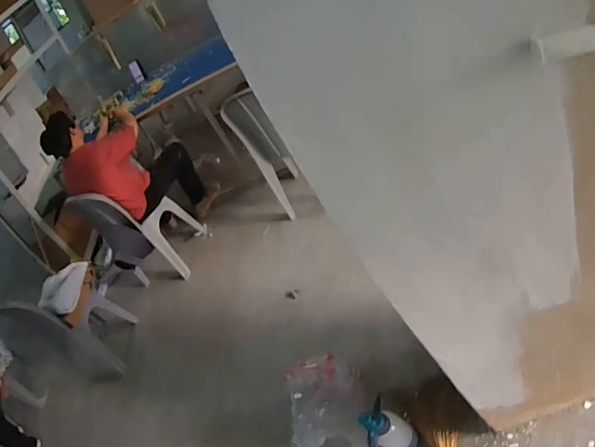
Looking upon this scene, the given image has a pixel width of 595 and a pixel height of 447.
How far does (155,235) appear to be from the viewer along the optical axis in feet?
8.664

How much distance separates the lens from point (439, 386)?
1650 mm

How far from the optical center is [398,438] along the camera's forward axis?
55.43 inches

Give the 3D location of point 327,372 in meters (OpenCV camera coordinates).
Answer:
(0.087, 0.570, 1.733)

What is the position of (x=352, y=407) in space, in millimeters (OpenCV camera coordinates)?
(159, 673, 1603)

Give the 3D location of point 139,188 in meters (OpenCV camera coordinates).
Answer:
(-0.929, -0.175, 2.524)

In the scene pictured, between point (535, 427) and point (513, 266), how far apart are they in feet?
3.346

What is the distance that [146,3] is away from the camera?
278.6cm

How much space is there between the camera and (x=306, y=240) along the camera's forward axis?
2.478m

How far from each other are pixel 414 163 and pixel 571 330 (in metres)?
0.659

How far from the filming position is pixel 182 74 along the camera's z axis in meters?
2.743

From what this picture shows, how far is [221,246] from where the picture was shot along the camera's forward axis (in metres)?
2.772

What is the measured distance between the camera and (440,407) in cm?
157.1

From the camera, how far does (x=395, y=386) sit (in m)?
1.681
